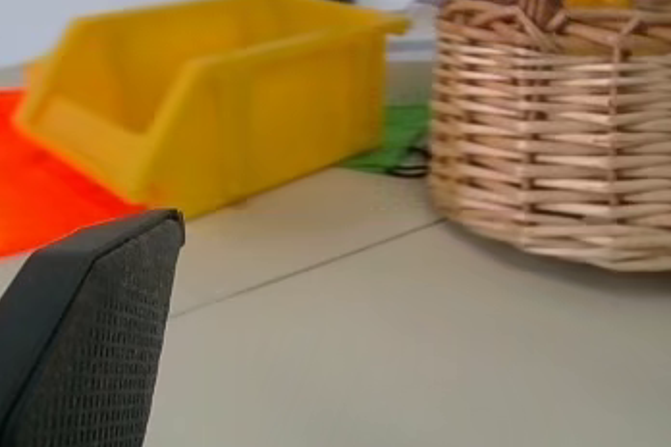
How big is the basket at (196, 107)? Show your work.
Actual size ≈ 18.9 cm
Opposite edges: (28, 134), (384, 78)
Size in the image = √((384 − 28)² + (134 − 78)²) = 360 px
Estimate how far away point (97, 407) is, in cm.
7.3
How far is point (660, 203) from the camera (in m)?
0.288
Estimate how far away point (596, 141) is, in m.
0.287
